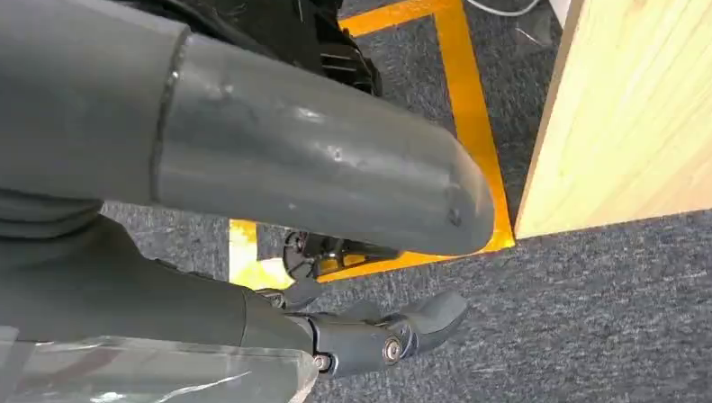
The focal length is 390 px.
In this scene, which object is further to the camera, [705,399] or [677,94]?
[705,399]

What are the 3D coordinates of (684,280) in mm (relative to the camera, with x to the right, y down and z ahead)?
(486, 117, 559)

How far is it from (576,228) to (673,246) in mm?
138

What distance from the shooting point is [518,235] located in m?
0.62

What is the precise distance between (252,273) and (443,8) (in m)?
0.69

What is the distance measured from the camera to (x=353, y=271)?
711 millimetres

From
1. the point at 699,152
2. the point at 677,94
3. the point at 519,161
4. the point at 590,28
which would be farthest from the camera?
the point at 519,161

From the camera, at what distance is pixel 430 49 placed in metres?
0.83

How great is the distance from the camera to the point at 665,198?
0.51 metres

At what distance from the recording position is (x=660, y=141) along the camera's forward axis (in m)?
0.35

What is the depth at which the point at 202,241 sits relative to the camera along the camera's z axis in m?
0.84

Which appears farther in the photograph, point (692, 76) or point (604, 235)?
point (604, 235)

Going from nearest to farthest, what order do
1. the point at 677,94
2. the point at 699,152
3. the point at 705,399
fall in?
the point at 677,94, the point at 699,152, the point at 705,399

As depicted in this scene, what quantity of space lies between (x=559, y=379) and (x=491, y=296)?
150 mm

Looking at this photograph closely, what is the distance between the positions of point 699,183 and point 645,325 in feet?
0.73

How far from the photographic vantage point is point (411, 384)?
0.62 m

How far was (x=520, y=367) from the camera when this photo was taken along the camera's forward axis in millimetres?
583

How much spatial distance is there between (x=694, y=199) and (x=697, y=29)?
42.2cm

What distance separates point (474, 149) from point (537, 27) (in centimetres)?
29.1

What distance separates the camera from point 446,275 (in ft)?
2.16

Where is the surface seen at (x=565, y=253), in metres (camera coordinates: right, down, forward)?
(0.337, 0.083, 0.615)

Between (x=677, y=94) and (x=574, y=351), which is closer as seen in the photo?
(x=677, y=94)

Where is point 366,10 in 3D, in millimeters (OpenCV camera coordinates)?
(26, -447, 911)
